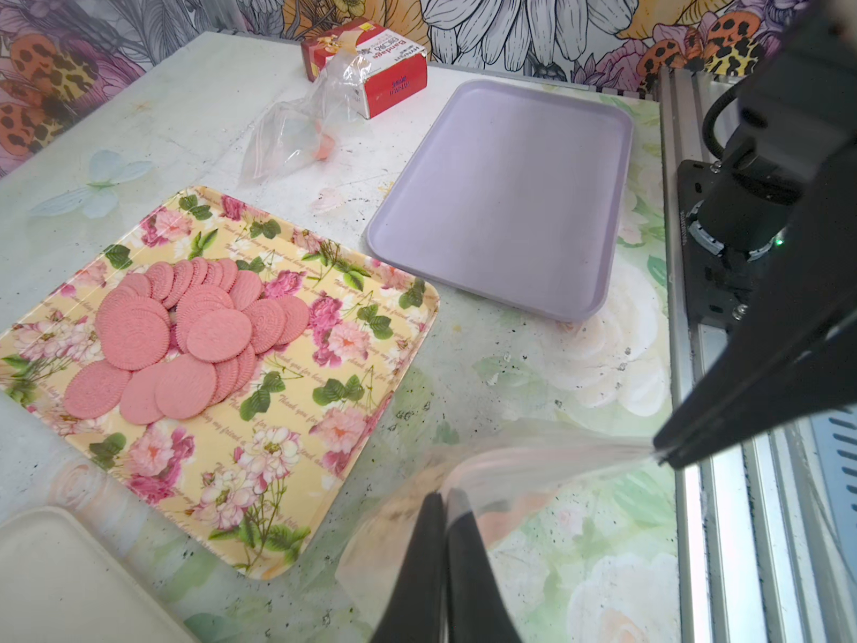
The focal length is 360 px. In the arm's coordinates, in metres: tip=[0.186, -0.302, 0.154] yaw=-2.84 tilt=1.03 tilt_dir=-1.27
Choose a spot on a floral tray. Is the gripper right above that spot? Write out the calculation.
Floral tray: pixel (335, 445)
Going straight down, the gripper lands at: (449, 536)
Error right in the picture ≈ -0.078 m
Error up in the picture ≈ 0.052 m
Picture right, in the arm's axes = (cos(yaw), sin(yaw)) = (cos(-2.84), sin(-2.84)) = (-0.955, -0.297)
Picture up, in the arm's axes = (-sin(yaw), cos(yaw)) = (0.297, -0.955)
Move = error right * picture right + error up * picture up = -0.078 * (-0.955, -0.297) + 0.052 * (0.297, -0.955) = (0.090, -0.026) m
Target = tip + move = (0.186, -0.302) + (0.090, -0.026) = (0.276, -0.328) m
Distance to move = sqrt(0.090^2 + (-0.026)^2) = 0.094 m
Lined up (within 0.02 m)? 0.094 >= 0.02, so no
